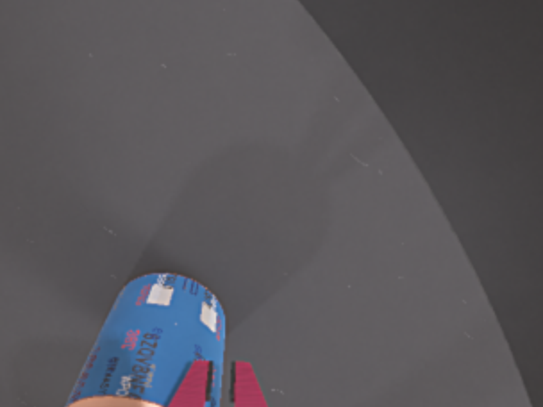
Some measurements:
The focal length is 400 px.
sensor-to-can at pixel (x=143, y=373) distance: 6.0 inches
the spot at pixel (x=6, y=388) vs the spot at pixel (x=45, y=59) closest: the spot at pixel (x=45, y=59)
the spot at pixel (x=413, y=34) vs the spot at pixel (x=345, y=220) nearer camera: the spot at pixel (x=345, y=220)
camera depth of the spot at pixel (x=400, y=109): 33.9 inches
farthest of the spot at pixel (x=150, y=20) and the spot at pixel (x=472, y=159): the spot at pixel (x=472, y=159)
